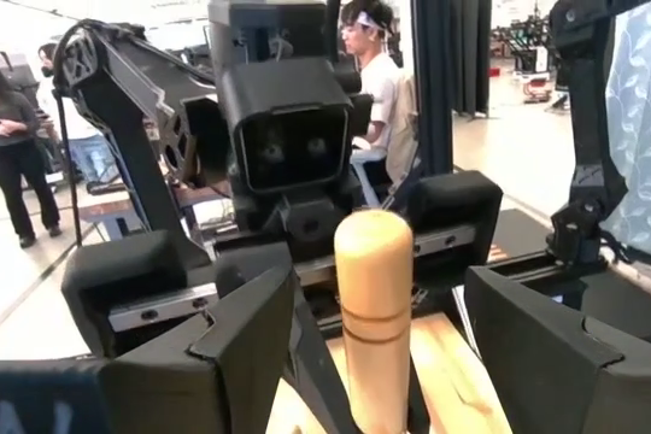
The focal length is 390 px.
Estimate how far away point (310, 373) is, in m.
0.129
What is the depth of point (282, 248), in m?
0.152
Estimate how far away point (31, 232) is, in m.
3.438
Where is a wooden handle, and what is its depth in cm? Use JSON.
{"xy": [373, 235], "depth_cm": 8.0}
